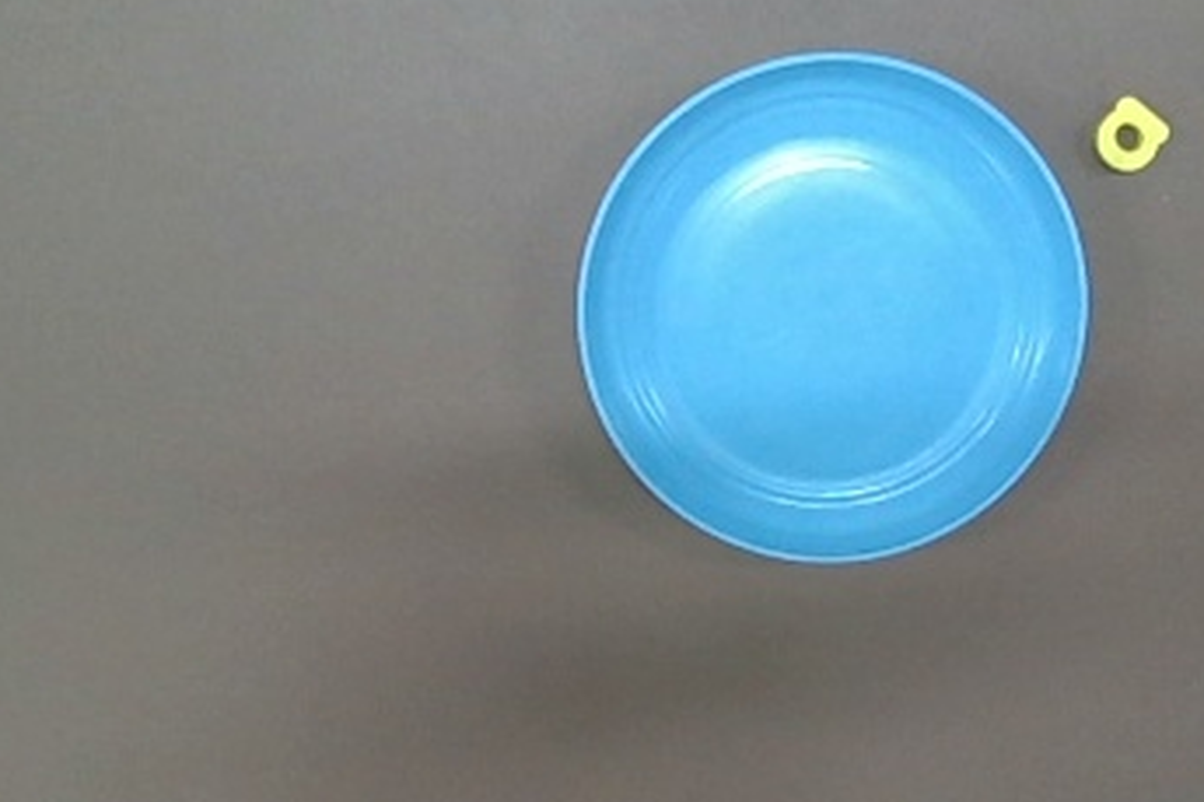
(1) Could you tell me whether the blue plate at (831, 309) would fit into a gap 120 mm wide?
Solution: no
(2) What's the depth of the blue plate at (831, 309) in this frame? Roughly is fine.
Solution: Close to 21 in.
